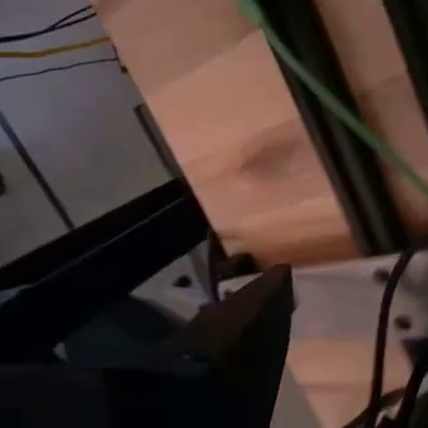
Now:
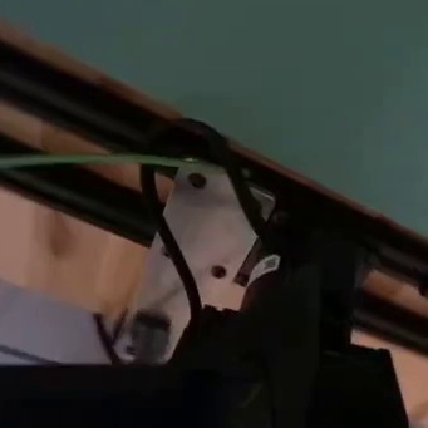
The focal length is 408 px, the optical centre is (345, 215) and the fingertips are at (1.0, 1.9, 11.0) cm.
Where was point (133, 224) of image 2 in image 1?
[370, 209]
